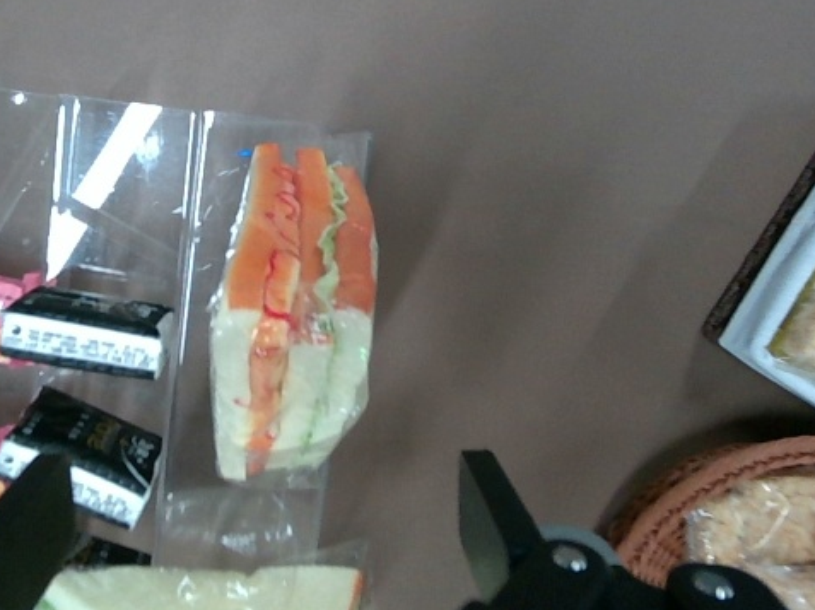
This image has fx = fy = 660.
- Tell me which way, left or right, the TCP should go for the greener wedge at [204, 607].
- left
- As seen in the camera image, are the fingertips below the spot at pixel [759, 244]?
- yes
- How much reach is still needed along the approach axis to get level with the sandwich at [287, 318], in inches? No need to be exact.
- 2in
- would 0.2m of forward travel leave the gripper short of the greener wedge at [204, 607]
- no
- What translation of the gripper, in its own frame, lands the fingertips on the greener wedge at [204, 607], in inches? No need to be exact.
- left: 2in, down: 5in, forward: 4in
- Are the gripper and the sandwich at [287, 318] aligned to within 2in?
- yes
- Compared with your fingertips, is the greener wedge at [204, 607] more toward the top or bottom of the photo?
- bottom
